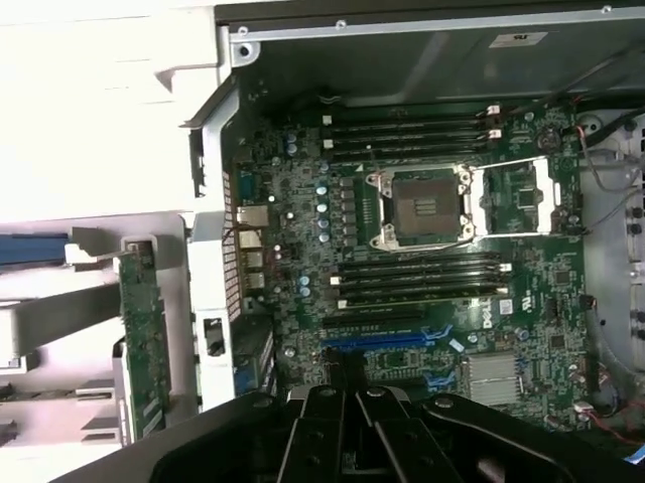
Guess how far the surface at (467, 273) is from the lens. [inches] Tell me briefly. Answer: The camera is separated from the surface at (467, 273) by 13.8 inches.
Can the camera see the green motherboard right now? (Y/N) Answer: Y.
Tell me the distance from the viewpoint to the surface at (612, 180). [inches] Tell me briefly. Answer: Measured from the camera, the surface at (612, 180) is 14.4 inches away.
